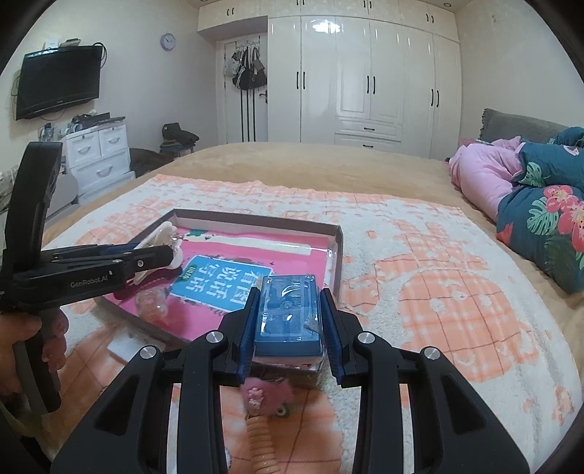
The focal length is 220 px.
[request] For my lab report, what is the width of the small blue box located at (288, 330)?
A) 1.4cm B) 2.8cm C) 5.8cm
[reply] B) 2.8cm
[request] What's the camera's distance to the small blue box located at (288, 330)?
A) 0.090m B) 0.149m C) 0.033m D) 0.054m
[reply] A) 0.090m
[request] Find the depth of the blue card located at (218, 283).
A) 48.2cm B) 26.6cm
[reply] B) 26.6cm
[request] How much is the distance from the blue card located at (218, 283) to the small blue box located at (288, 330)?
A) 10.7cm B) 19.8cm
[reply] B) 19.8cm
